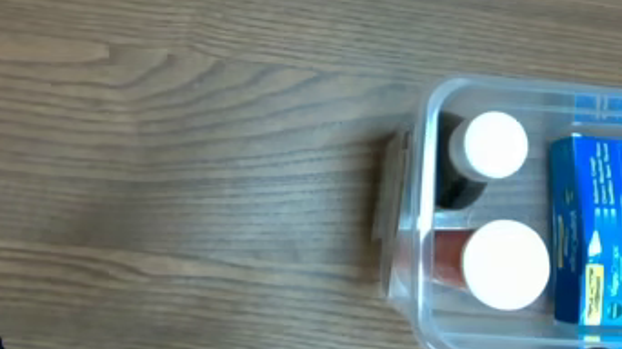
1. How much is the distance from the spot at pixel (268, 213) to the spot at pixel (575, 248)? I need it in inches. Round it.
7 inches.
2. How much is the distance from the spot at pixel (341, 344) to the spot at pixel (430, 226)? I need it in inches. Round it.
5 inches.
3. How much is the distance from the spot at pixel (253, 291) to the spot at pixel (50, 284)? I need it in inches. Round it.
5 inches.
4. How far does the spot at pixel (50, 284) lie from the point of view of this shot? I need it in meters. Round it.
0.33 meters.
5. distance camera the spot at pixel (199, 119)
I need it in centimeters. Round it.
36 centimeters.
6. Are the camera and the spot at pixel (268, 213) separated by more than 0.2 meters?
Yes.
